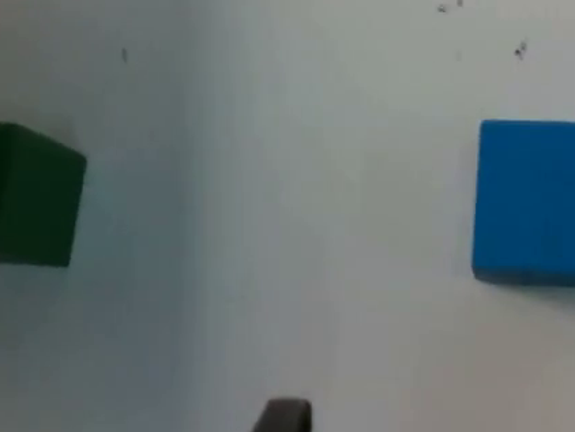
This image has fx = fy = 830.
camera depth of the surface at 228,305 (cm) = 33.6
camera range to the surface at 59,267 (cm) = 36.0
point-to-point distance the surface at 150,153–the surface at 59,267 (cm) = 6.2
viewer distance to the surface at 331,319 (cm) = 32.3
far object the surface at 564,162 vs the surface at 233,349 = surface at 233,349
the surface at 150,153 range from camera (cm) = 36.0
